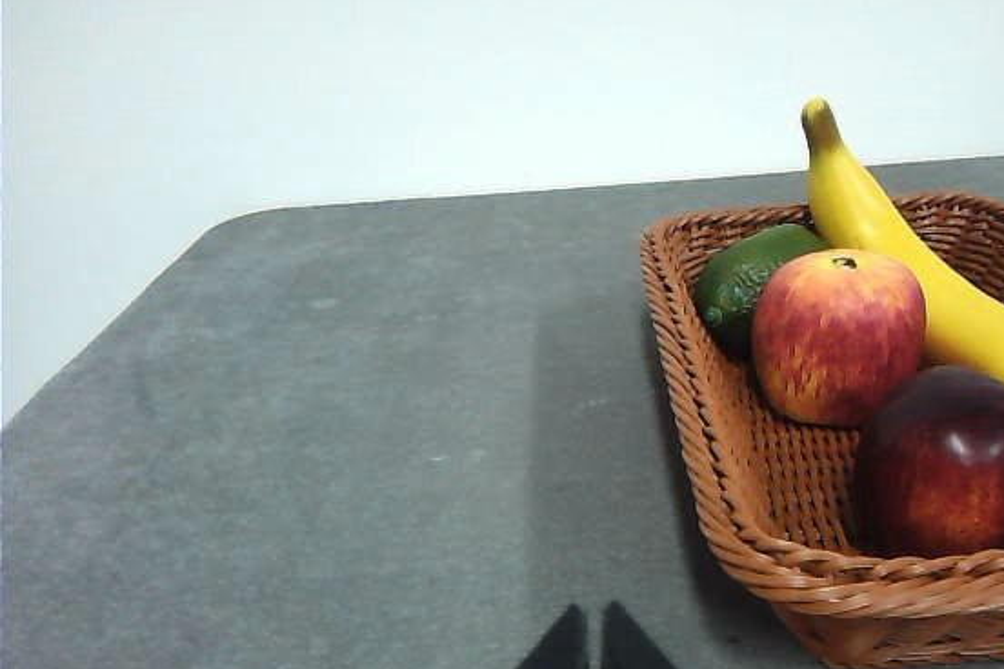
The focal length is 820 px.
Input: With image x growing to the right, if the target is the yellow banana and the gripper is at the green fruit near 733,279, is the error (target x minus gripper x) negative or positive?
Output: Positive
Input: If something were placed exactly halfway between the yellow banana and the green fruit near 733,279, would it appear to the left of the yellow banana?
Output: Yes
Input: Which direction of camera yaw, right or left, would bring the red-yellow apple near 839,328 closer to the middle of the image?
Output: Right
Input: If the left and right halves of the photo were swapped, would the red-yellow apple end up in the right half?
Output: No
